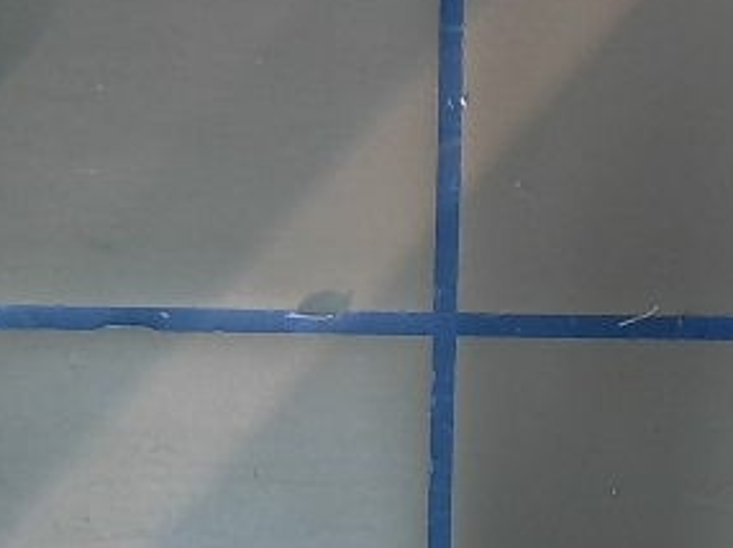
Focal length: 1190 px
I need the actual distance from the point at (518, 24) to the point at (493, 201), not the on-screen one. About 73 millimetres.
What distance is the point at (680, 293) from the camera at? About 494 millimetres.
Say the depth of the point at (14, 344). About 506 millimetres.
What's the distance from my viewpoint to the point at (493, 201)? About 498 millimetres.
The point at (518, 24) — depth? About 499 millimetres.
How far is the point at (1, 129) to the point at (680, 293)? About 291 millimetres.
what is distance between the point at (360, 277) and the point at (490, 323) About 58 millimetres.
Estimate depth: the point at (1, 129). About 507 millimetres.
